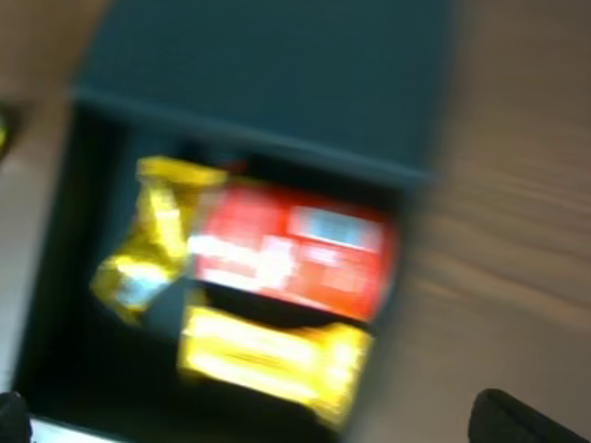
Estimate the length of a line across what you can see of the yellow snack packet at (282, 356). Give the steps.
Real size ≈ 11.1 cm
Edge pixels: (184, 324), (356, 381)
Size in the image = √((356 − 184)² + (381 − 324)²) = 181 px
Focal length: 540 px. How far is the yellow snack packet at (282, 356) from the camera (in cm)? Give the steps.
Distance = focal length × real size ÷ size in the image = 540 × 11.1 ÷ 181 = 33.1 cm
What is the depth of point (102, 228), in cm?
36.5
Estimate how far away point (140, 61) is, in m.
0.292
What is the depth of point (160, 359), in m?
0.366
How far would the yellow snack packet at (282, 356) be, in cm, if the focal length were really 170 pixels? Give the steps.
Distance = focal length × real size ÷ size in the image = 170 × 11.1 ÷ 181 = 10.4 cm
